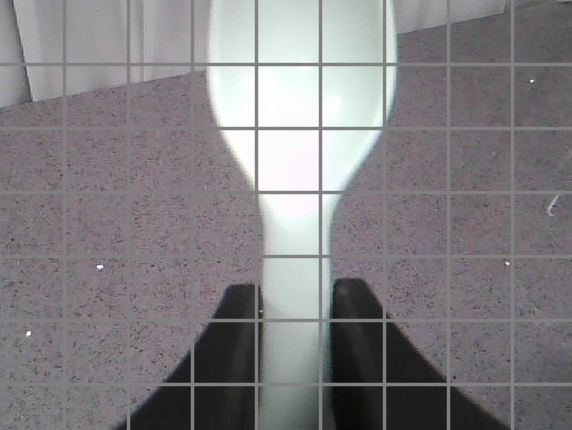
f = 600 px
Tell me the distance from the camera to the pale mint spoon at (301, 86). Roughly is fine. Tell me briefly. Somewhere near 151mm.
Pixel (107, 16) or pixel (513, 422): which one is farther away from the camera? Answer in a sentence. It would be pixel (107, 16).
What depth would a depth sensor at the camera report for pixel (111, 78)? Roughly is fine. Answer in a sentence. I'd estimate 759mm.
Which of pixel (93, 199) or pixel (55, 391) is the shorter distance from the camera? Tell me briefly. Should be pixel (55, 391).
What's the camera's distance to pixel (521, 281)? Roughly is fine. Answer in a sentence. The camera is 636mm from pixel (521, 281).
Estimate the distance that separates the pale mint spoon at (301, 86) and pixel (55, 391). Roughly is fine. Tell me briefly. Looks like 446mm.
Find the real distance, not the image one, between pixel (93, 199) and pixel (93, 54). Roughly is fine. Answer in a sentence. My estimate is 194mm.
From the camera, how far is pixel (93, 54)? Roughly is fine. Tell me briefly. Roughly 724mm.
